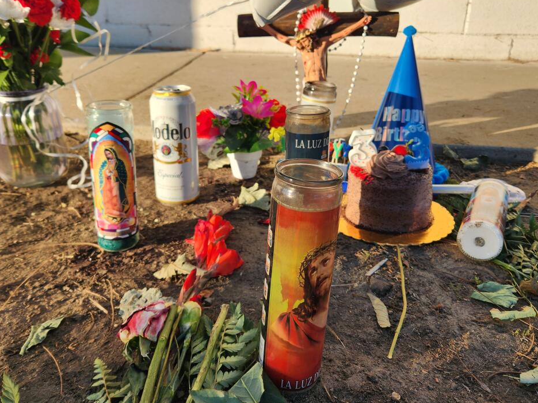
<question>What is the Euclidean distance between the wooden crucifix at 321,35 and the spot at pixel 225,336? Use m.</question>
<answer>0.634</answer>
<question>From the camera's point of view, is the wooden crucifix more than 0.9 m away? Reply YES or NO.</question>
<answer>YES.</answer>
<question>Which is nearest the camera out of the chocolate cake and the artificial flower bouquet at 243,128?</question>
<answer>chocolate cake</answer>
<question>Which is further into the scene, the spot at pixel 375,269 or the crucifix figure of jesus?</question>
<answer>crucifix figure of jesus</answer>
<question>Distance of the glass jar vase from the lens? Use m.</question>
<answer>1.111</answer>
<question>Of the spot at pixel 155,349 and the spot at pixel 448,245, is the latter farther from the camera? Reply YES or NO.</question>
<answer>YES.</answer>
